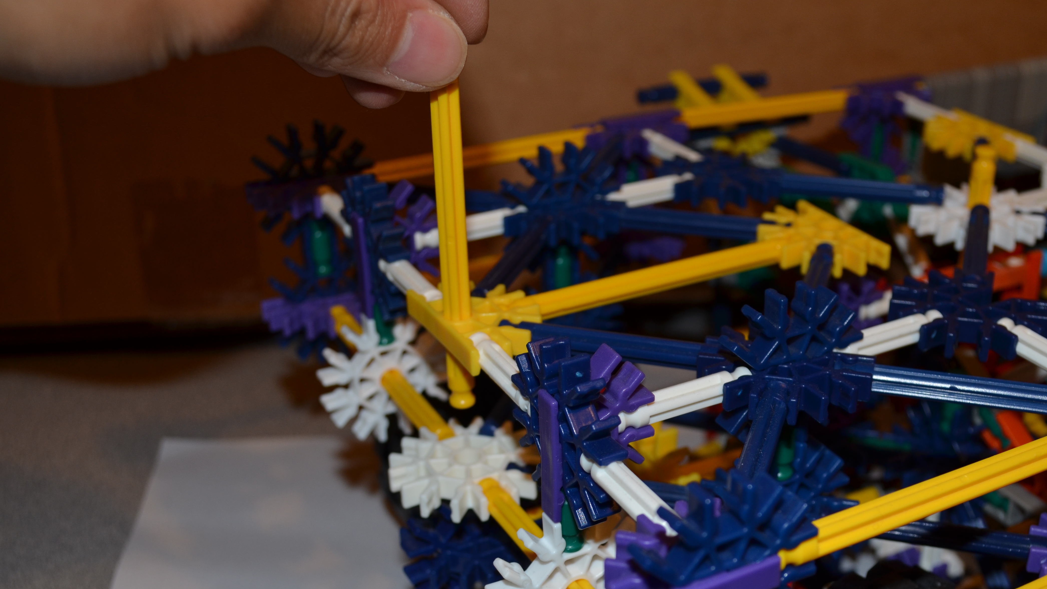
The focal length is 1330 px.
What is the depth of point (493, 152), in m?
0.402
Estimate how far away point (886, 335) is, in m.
0.292
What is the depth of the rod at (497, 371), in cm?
28.2
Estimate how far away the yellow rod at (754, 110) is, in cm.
44.9
